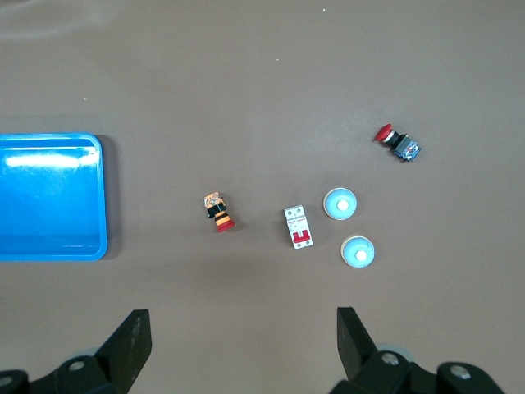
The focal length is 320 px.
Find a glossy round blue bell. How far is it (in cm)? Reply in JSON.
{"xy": [340, 203], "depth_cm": 59.8}
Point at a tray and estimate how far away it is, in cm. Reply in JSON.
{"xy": [52, 172], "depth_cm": 66.9}
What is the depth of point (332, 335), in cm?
66.1
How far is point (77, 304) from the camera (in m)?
0.695
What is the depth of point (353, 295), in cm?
65.1
